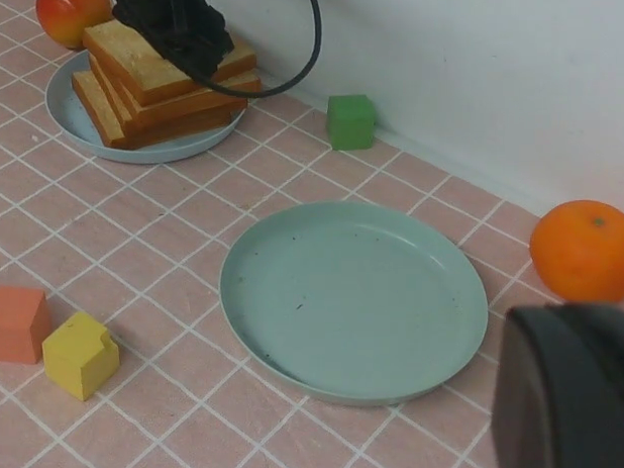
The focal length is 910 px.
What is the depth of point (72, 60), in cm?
88.0
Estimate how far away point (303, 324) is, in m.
0.648
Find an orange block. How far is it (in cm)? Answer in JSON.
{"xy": [15, 316], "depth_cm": 61.1}
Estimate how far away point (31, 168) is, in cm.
79.2
